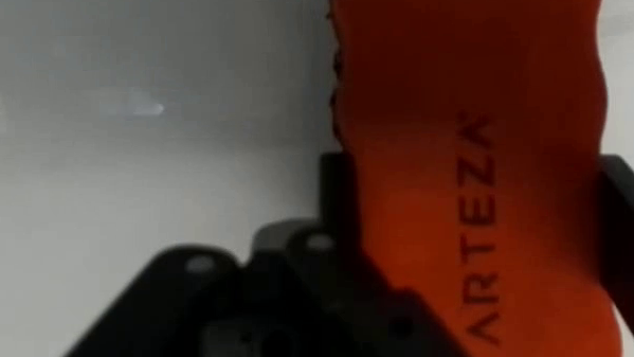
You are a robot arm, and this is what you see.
**Question:** Checking: how far is the point at [548, 226] from my camera right now? (in millimeters)
**Answer:** 155 millimeters.

**Question:** in the picture how much farther away the point at [182, 210] is than the point at [497, 61]
(in millimeters)
**Answer:** 53 millimeters.

**Question:** Depth to the point at [387, 354], please. (in millimeters)
**Answer:** 93 millimeters.

**Question:** Guess how far the point at [435, 37] is from the lens. (in millimeters)
**Answer:** 152 millimeters.

**Question:** Find which of the point at [483, 164] and the point at [151, 355] lies farther from the camera.
**Answer:** The point at [483, 164].

**Question:** Based on this photo, what's the distance between the point at [387, 354] and the point at [497, 61]? (in millimeters)
**Answer:** 79 millimeters.

**Question:** How far off is the point at [548, 226] from the point at [182, 210]? (in millimeters)
**Answer:** 96 millimeters.

